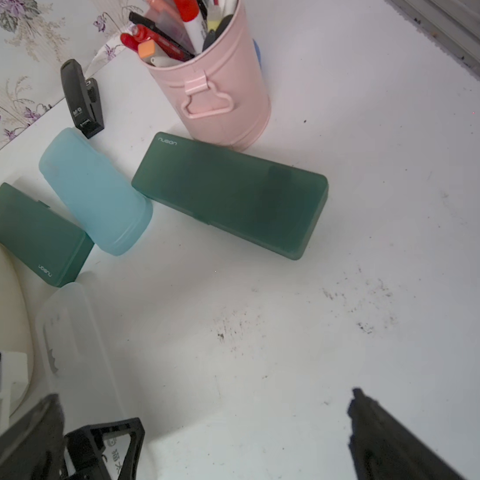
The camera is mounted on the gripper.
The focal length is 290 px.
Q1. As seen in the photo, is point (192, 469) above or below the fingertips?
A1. Below

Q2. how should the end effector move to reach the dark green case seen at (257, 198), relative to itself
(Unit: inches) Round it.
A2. Right: 2 in, up: 0 in, forward: 7 in

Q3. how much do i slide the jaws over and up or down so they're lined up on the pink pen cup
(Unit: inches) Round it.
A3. Right: 0 in, up: 3 in

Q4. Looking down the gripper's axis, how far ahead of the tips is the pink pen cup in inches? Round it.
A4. 8 in

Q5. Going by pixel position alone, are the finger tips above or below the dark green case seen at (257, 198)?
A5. Below

